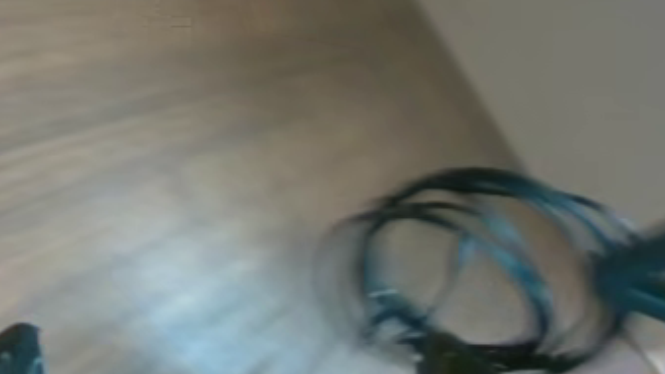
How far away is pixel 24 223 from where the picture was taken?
387mm

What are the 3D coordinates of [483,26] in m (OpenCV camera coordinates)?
(0.210, -0.228, 0.925)

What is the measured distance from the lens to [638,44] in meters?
0.841

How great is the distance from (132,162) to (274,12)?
0.932ft

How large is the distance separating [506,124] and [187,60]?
1.797 ft

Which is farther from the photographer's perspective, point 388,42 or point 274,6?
point 388,42

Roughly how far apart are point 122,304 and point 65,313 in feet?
0.135

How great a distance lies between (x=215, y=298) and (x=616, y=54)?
2.093 feet

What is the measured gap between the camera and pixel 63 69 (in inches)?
17.88

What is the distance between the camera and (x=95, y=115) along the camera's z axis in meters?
0.458

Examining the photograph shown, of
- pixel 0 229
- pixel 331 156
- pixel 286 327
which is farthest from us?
pixel 331 156

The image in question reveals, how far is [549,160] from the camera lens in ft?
3.077

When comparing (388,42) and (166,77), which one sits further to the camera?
(388,42)

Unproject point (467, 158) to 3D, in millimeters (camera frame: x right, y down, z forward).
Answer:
(168, -38, 845)

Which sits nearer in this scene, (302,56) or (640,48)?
(302,56)

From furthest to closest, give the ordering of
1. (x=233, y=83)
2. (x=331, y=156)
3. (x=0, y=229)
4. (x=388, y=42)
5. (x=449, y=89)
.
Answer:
(x=449, y=89) > (x=388, y=42) > (x=331, y=156) > (x=233, y=83) > (x=0, y=229)

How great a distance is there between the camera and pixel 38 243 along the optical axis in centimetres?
38.8

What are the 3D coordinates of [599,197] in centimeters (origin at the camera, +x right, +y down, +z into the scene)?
(35.5, 1.2, 92.3)

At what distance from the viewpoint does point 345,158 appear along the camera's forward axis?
660 millimetres

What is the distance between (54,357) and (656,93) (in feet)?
2.536

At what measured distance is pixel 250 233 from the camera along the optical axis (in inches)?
20.69

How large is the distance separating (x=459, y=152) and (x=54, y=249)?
0.559 m

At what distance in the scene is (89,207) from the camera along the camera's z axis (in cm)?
42.5
